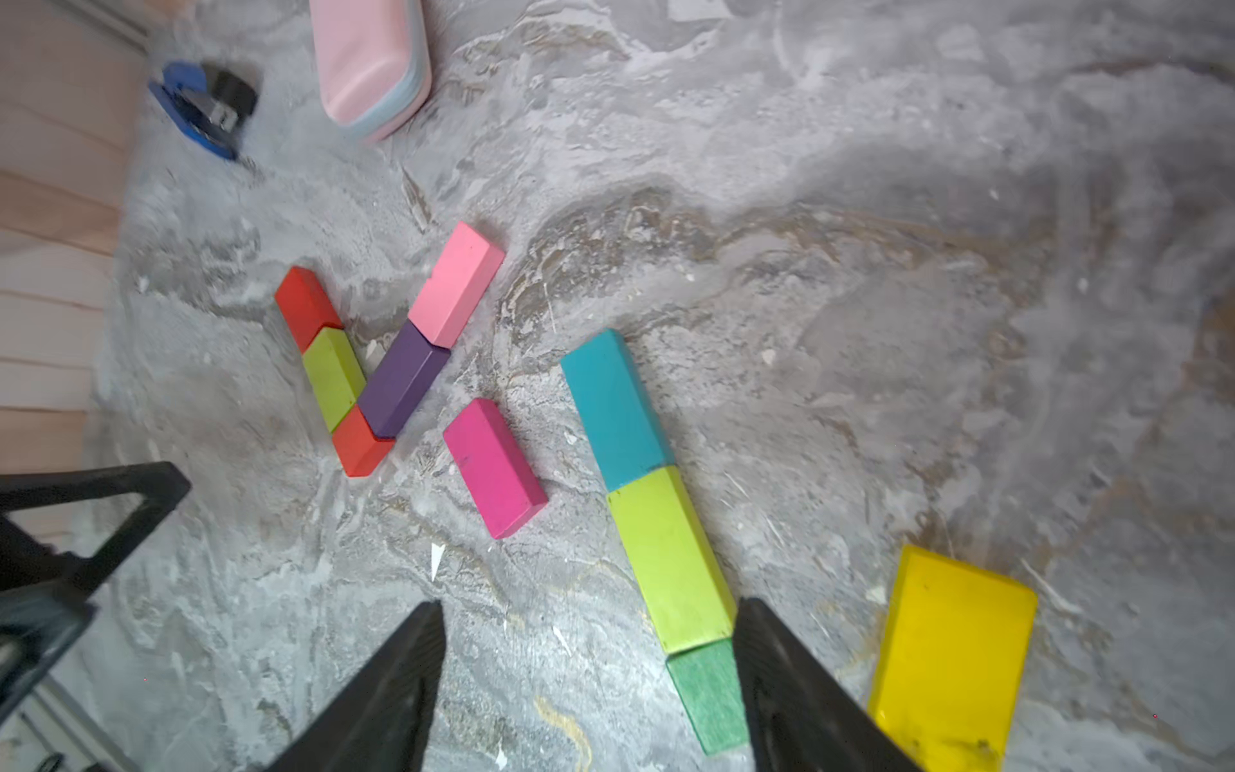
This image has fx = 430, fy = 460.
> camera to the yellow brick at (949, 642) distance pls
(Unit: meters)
0.129m
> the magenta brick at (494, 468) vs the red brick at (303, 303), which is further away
the red brick
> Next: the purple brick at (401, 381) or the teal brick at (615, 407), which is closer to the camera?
the teal brick
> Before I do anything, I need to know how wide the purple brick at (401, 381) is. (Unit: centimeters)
3.2cm
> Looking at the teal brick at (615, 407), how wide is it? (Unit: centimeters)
3.1cm
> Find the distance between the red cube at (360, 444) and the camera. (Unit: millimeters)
255mm
